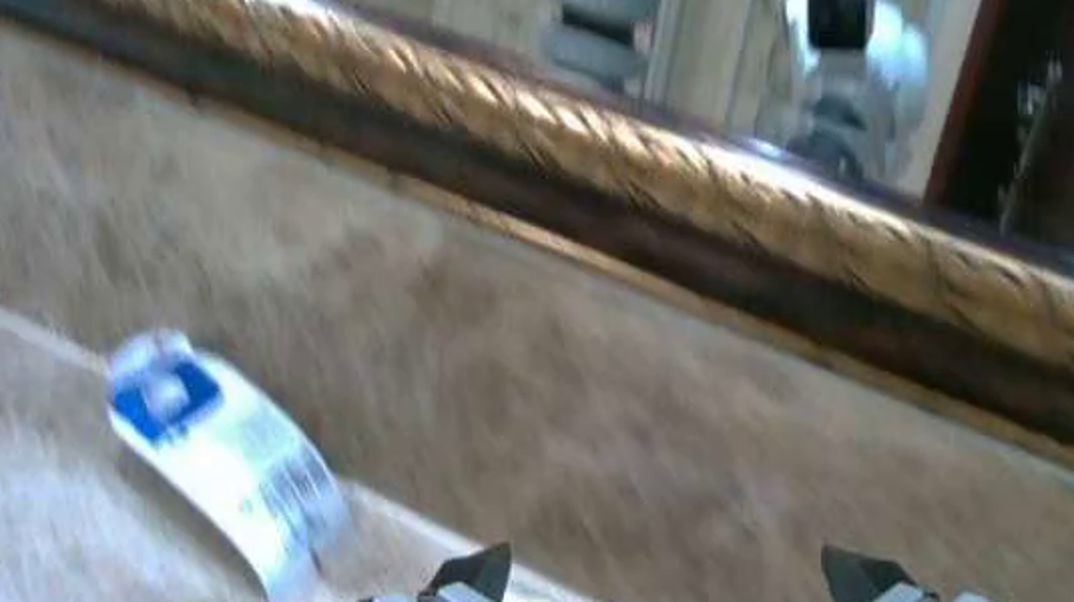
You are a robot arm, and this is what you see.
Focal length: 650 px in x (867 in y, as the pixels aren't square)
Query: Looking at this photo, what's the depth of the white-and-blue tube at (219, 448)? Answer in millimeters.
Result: 299 millimeters.
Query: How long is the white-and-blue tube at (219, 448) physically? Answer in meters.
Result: 0.13 meters.
